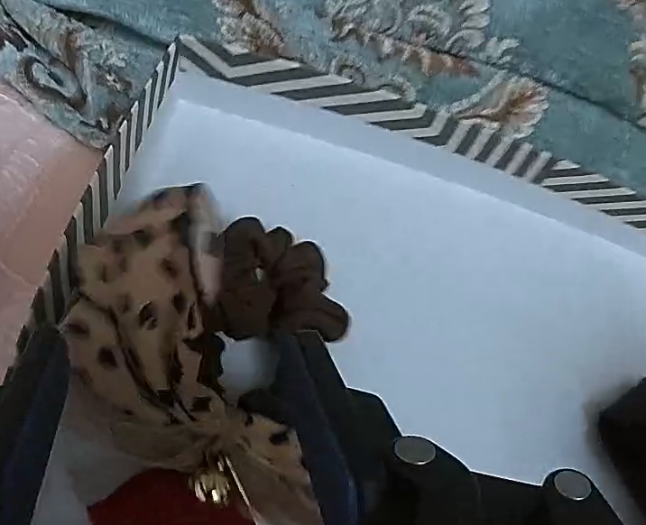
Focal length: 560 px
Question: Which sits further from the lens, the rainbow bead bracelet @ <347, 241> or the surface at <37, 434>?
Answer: I can't find the rainbow bead bracelet in this picture.

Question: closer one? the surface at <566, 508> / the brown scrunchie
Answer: Of the two, the surface at <566, 508> and the brown scrunchie, the one nearest the camera is the surface at <566, 508>.

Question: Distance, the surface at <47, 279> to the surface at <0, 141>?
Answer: The distance separating the surface at <47, 279> and the surface at <0, 141> is roughly 0.097 m.

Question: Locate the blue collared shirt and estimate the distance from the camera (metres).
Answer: I can't see the blue collared shirt here.

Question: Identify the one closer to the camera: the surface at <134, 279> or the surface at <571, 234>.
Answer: Between the surface at <571, 234> and the surface at <134, 279>, the nearer to the camera turns out to be the surface at <134, 279>.

